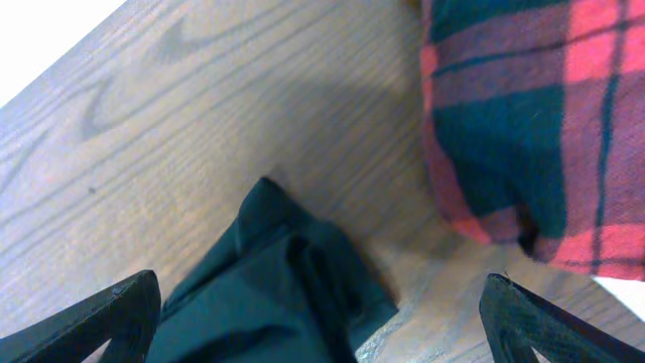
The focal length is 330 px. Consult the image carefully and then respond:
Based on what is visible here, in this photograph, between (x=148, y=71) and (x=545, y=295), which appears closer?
(x=545, y=295)

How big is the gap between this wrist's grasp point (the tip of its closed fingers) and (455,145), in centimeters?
8.0

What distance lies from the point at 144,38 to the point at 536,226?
29.3 centimetres

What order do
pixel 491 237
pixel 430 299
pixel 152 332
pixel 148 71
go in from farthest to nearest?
pixel 148 71
pixel 430 299
pixel 491 237
pixel 152 332

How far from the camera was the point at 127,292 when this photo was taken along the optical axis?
8.0cm

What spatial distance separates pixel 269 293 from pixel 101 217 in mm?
147

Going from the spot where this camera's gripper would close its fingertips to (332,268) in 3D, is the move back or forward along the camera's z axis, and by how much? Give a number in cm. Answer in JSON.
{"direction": "forward", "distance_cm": 7.9}

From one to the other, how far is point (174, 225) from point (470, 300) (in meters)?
0.178

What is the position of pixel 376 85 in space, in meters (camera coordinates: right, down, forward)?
(0.033, -0.055, 0.190)

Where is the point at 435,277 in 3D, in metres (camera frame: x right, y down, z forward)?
(0.057, 0.048, 0.158)

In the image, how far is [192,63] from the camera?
0.239m

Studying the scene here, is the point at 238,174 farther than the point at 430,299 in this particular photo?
Yes

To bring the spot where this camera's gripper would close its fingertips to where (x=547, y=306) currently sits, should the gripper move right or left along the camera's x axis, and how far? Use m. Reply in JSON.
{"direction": "right", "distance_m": 0.053}

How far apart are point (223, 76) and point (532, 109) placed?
7.44 inches

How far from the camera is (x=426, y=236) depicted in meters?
0.164

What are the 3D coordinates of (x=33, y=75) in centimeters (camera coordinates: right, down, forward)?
(-26.2, -9.6, 29.7)

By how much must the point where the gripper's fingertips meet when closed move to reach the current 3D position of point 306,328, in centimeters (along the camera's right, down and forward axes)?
(-0.6, 4.3, 7.6)

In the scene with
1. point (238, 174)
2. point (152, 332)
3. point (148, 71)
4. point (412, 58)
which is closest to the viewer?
point (152, 332)

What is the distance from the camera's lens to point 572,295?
14.0cm

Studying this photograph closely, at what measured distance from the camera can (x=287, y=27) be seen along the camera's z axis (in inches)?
8.61

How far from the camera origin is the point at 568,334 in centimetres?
6.4

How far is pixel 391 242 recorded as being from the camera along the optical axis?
16.8 centimetres

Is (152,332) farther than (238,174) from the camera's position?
No

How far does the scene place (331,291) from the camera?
17.1cm

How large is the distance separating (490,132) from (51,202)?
307 millimetres

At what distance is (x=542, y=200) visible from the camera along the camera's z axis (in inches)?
4.30

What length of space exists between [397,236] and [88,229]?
220 mm
